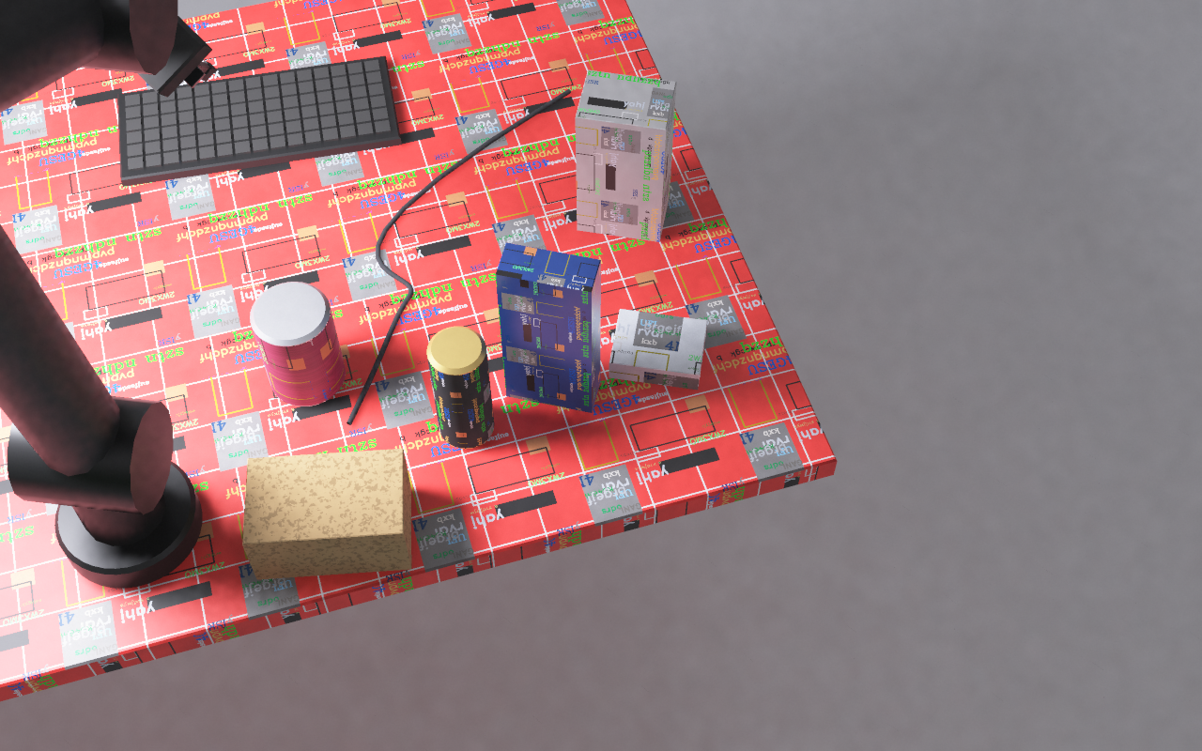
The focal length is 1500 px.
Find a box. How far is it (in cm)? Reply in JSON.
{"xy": [624, 154], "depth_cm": 146.9}
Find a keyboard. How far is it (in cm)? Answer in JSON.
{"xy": [256, 120], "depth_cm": 164.3}
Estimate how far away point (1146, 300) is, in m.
2.704
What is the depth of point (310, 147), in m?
1.625
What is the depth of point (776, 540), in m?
2.430
